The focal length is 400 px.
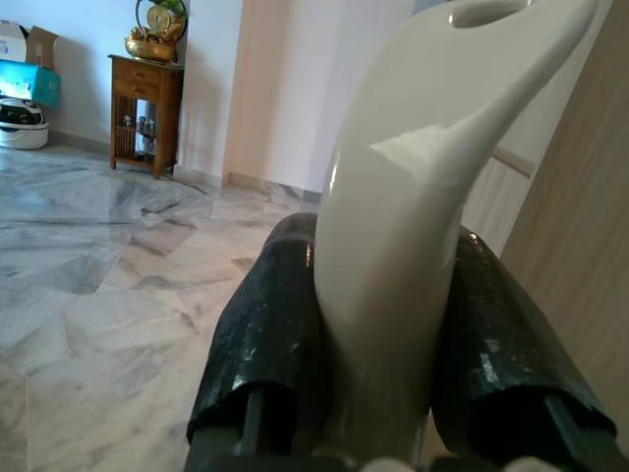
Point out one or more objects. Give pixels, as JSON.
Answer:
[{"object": "dustpan handle", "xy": [404, 196]}]

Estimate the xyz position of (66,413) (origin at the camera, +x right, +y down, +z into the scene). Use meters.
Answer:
(-0.569, 0.421, 0.895)

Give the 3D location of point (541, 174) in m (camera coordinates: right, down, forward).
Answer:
(0.355, -0.085, 0.623)

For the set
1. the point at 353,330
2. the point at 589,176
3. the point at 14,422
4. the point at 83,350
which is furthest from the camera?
the point at 83,350

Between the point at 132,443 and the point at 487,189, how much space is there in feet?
3.074

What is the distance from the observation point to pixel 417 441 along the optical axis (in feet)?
0.216

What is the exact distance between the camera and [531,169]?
0.652 meters

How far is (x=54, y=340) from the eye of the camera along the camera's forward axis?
42.70 inches

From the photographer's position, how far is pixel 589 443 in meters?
0.071

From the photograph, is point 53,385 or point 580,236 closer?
point 580,236

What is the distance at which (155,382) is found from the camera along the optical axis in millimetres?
1025

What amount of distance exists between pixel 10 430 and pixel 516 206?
3.633 ft

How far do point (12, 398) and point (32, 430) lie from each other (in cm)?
11.1

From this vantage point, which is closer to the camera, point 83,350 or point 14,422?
point 14,422

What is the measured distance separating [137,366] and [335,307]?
1172 millimetres

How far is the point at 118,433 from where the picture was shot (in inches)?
34.46

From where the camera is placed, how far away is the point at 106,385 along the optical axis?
0.984 meters

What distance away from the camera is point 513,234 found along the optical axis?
66.1 centimetres
